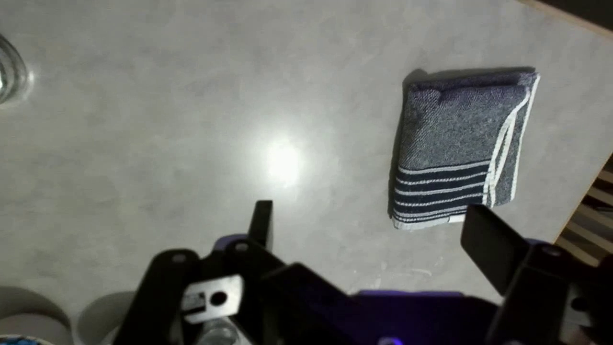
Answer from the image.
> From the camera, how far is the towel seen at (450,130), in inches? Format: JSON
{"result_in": 20}
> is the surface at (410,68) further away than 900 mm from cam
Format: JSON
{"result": false}
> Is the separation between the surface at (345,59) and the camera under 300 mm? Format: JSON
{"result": false}
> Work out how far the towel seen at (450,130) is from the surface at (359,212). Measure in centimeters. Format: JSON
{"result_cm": 20}
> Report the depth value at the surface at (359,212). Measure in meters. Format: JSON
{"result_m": 0.61}
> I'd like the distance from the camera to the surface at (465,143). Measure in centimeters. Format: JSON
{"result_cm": 55}
